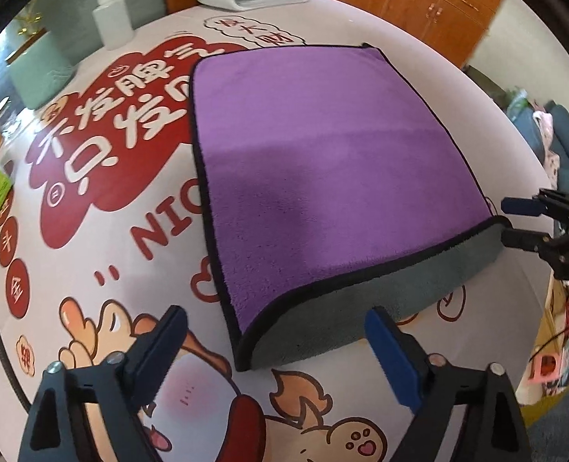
Q1. Camera distance of the surface at <304, 129>?
A1. 20.2 cm

Q2. depth from camera for the surface at <158, 275>
A2. 14.8 cm

Q3. In this picture, how far from the camera is the surface at <96, 93>?
A3. 21.3 cm

Q4. Compute the depth of the surface at <283, 346> in camera coordinates.
A4. 12.4 cm

